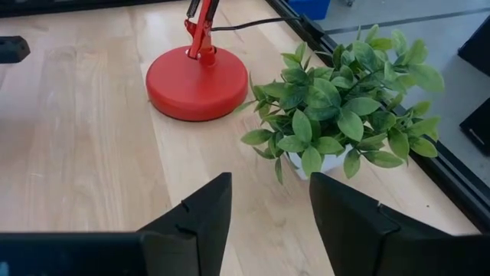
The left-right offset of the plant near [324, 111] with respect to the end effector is 1.8 in to the right.
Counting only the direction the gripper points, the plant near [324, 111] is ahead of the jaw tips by 3.2 in.
